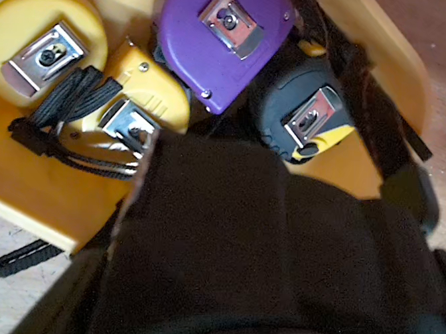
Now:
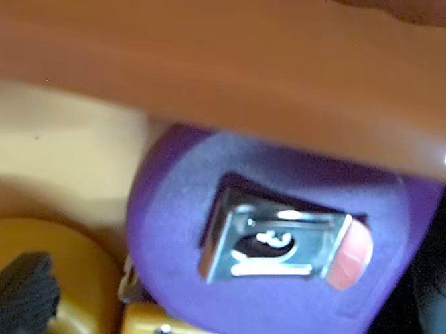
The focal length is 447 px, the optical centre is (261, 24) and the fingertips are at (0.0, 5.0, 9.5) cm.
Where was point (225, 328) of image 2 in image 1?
[182, 68]
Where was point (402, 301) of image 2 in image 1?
[252, 88]
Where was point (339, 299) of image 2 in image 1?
[236, 69]
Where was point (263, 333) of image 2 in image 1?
[197, 78]
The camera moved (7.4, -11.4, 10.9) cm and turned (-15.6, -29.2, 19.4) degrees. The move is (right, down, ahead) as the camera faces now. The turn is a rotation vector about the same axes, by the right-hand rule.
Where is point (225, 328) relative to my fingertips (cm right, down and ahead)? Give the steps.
Match in image 1: (182, 68)
Lens distortion: small
Corrected for the turn = (182, 68) rotated by (15.6, 29.2, -19.4) degrees = (412, -71)
Shift in y = -71 - 328 = -399 px
Pixels from centre = -71 - 24 = -95 px
Depth = (focal length * move down - pixels from centre * move ahead) / shift = (447 * (-11.4) - (-95) * 10.9) / (-399) = (-5095.8 - (-1035.5)) / (-399) = -4060.3 / (-399) = 10.2 cm
Right of the camera ~ -0.8 cm
Down from the camera ~ 6.5 cm
Offset = (right, down, depth) - fingertips = (-0.8, 6.5, 10.2) - (0.0, 5.0, 9.5) = (-0.8, 1.5, 0.7) cm
Would the fingertips close on that exact spot? maybe
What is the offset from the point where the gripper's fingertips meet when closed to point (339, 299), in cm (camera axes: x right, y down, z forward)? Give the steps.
Match in image 1: (236, 69)
Lens distortion: small
Corrected for the turn = (236, 69) rotated by (15.6, 29.2, -19.4) degrees = (473, -92)
Shift in y = -92 - 299 = -391 px
Pixels from centre = -92 - 24 = -116 px
Depth = (focal length * move down - pixels from centre * move ahead) / shift = (447 * (-11.4) - (-116) * 10.9) / (-391) = (-5095.8 - (-1264.4)) / (-391) = -3831.4 / (-391) = 9.8 cm
Right of the camera ~ 1.7 cm
Down from the camera ~ 5.7 cm
Offset = (right, down, depth) - fingertips = (1.7, 5.7, 9.8) - (0.0, 5.0, 9.5) = (1.7, 0.7, 0.3) cm
Would the fingertips close on that exact spot? yes
